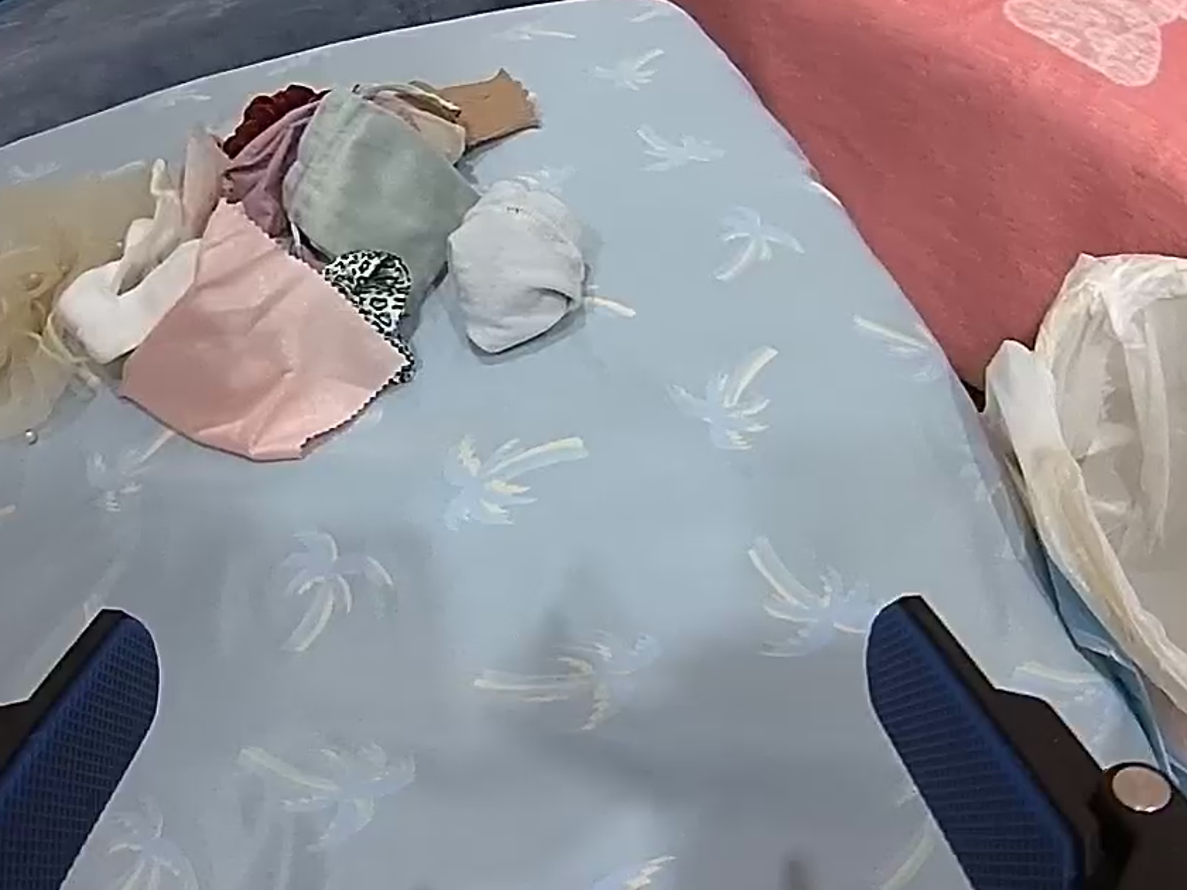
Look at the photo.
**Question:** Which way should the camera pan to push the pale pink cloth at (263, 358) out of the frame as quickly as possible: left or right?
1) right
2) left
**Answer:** 1

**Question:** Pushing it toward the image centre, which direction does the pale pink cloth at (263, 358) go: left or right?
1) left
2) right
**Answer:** 2

